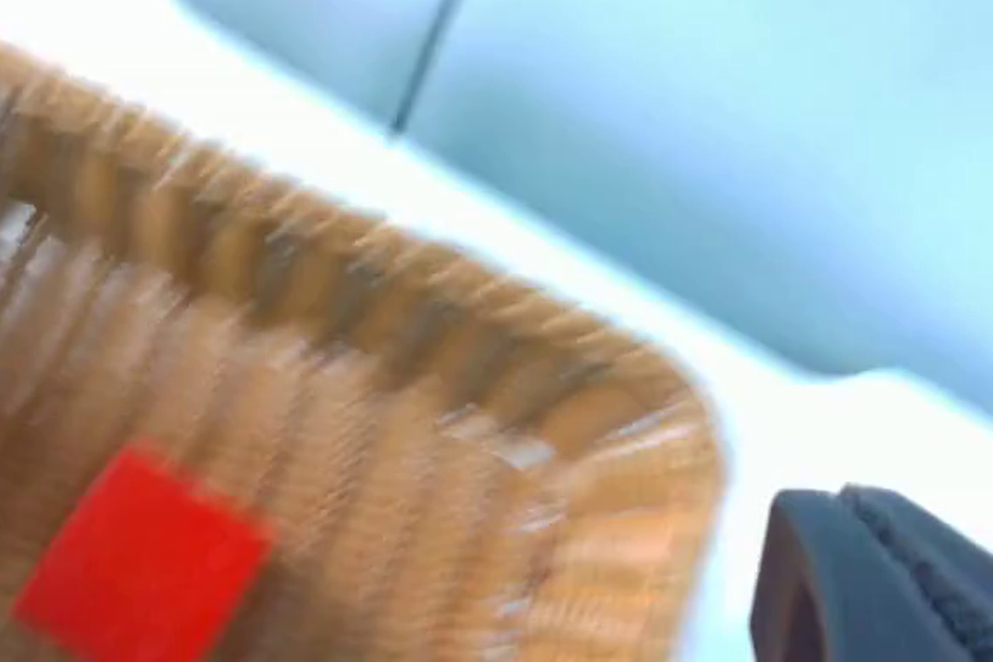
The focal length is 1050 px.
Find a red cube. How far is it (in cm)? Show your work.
Location: (144, 576)
Endpoints: (65, 526), (224, 624)
Span in pixels = sqrt((224 - 65)^2 + (624 - 526)^2) = 187 px
Physical span ≈ 6.5 cm
Depth = focal length * physical span / span in pixels = 1050 * 6.5 / 187 = 36.5 cm
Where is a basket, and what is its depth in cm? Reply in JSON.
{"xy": [482, 472], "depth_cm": 42.9}
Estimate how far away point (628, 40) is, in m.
0.45
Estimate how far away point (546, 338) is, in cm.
37.0
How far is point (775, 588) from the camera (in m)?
0.12
